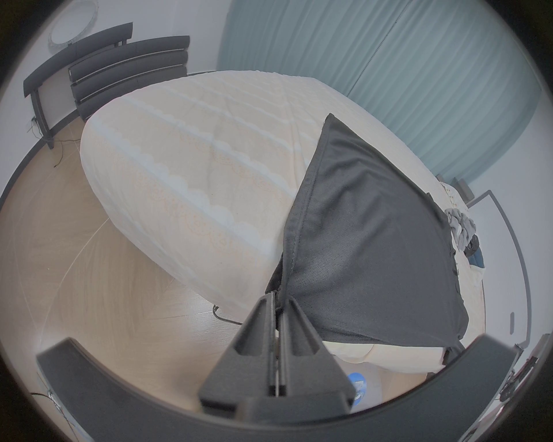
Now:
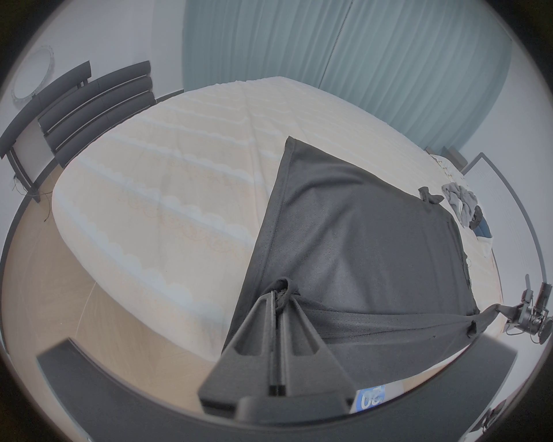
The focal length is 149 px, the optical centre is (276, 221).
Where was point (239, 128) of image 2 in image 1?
[280, 110]
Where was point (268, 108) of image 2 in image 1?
[304, 101]
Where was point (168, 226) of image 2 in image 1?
[219, 161]
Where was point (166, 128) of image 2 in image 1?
[215, 94]
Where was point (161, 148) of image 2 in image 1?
[212, 106]
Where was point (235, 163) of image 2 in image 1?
[277, 134]
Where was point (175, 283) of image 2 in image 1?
[219, 204]
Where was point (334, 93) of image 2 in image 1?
[360, 105]
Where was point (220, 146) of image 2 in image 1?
[265, 118]
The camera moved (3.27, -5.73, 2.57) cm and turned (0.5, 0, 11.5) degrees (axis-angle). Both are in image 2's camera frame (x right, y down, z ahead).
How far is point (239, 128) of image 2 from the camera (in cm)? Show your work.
Match in image 1: (280, 110)
Lens distortion: too large to triangulate
Depth by eye ≈ 26.1 cm
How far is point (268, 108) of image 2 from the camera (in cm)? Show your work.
Match in image 1: (304, 101)
Lens distortion: too large to triangulate
Depth by eye ≈ 35.7 cm
